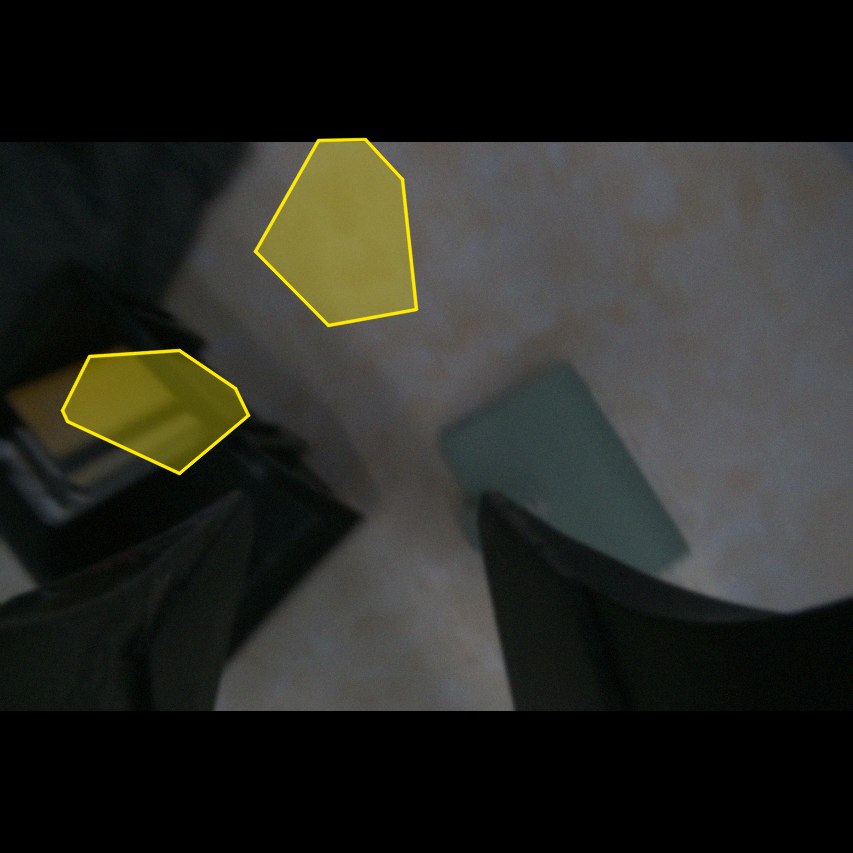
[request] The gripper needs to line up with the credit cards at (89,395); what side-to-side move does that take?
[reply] left by 144 mm
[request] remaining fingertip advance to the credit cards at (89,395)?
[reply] 100 mm
